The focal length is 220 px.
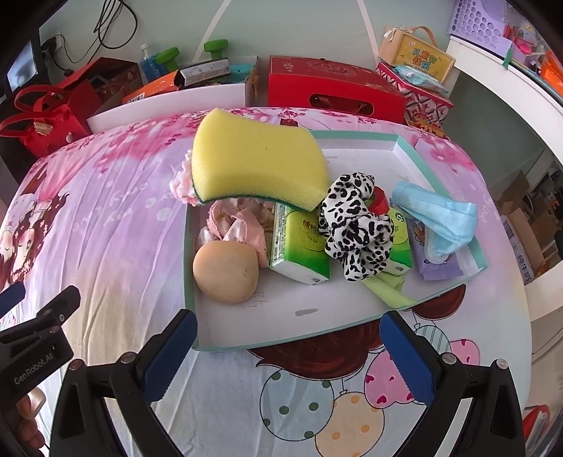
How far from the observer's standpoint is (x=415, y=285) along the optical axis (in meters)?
0.177

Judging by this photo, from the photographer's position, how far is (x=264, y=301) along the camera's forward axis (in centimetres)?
16.9

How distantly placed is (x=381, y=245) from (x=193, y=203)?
0.499 feet

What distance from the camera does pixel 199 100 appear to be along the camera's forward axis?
36.1cm

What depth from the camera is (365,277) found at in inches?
5.76

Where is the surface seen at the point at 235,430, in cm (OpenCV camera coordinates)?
(-3.6, 14.7, 10.9)

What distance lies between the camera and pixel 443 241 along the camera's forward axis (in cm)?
15.1

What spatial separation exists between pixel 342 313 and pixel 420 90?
1.965 feet

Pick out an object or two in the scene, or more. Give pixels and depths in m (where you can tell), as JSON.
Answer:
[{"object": "light blue face mask", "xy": [444, 216], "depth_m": 0.150}, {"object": "tan round ball", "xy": [225, 272], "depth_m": 0.149}, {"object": "shallow tray", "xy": [404, 139]}, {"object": "black-and-white spotted scrunchie", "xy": [354, 227], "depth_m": 0.138}, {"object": "yellow sponge", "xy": [259, 163], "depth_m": 0.137}, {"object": "green tissue pack", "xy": [301, 245], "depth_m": 0.155}]

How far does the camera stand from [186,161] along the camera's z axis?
0.581 feet

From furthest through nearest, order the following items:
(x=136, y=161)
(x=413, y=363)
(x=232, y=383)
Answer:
(x=136, y=161) > (x=232, y=383) > (x=413, y=363)

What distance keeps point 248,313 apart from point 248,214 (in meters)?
0.078

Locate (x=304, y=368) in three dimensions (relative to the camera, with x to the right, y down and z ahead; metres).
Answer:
(0.017, 0.105, 0.141)

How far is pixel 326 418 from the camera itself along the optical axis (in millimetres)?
116

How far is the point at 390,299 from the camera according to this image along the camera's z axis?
0.148 metres

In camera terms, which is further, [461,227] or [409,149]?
[409,149]

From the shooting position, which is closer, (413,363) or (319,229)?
(413,363)

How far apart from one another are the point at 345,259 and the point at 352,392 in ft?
0.348
